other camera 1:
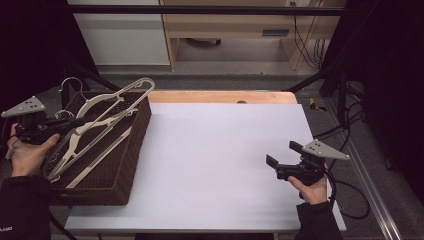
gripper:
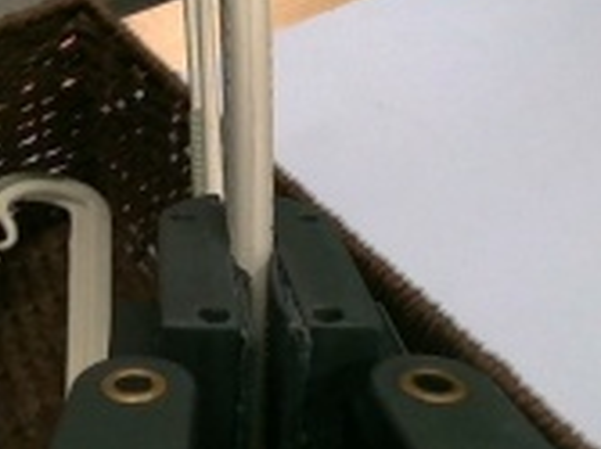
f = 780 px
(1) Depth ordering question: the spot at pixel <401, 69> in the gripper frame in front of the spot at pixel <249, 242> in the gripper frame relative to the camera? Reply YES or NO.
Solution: NO
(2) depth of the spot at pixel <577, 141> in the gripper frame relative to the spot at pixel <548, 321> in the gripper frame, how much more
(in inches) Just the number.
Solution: 4.0
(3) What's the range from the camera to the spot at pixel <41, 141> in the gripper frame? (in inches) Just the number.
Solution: 14.1
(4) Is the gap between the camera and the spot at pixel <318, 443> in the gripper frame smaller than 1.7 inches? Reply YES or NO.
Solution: NO
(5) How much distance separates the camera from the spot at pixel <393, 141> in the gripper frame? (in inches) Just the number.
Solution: 18.7
